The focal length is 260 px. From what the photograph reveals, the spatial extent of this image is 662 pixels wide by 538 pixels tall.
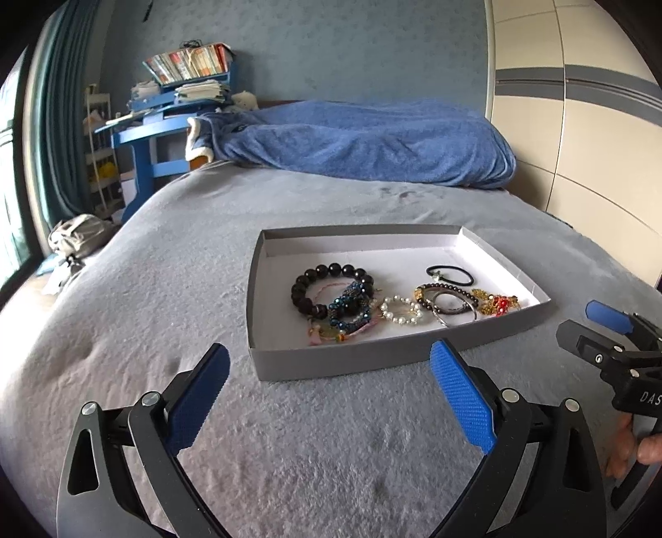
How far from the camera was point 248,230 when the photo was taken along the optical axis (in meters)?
0.387

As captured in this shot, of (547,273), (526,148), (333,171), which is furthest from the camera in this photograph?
(526,148)

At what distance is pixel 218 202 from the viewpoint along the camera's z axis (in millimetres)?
505

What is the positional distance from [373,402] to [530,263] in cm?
39.0

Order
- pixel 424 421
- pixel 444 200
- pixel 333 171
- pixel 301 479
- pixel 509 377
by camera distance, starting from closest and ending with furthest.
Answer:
pixel 301 479 < pixel 424 421 < pixel 509 377 < pixel 444 200 < pixel 333 171

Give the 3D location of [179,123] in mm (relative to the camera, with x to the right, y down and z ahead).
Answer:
(-805, -798, 998)

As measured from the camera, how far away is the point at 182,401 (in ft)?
0.212

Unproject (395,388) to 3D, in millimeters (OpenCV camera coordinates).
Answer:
(45, 81, 163)

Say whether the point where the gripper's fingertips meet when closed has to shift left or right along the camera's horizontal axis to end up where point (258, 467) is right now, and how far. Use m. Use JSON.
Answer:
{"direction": "left", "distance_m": 0.041}

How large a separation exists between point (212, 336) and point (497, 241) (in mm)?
494

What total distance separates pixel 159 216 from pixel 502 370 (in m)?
0.573

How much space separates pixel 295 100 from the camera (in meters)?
1.401

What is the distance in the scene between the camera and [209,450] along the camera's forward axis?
0.113 meters

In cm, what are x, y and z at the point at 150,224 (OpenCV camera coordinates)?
(-33.4, -9.1, 37.8)

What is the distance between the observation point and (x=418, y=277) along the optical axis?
0.286 meters

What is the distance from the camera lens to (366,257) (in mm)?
320

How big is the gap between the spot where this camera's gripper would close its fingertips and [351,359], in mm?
40

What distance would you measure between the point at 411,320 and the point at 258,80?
5.875 feet

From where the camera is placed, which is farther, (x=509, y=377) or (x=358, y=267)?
(x=358, y=267)

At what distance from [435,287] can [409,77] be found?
72.38 inches

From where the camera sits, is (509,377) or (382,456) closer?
(382,456)

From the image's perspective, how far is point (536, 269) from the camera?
1.092 ft

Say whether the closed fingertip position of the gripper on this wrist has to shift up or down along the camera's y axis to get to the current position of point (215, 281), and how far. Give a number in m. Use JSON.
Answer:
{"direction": "up", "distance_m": 0.026}

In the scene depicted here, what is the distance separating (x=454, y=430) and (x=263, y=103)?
1.825 m

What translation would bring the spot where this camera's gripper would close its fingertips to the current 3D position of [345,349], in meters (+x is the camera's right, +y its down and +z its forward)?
(0.009, 0.012, 0.023)

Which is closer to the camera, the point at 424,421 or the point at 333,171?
the point at 424,421

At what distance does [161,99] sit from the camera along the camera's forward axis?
107.8 centimetres
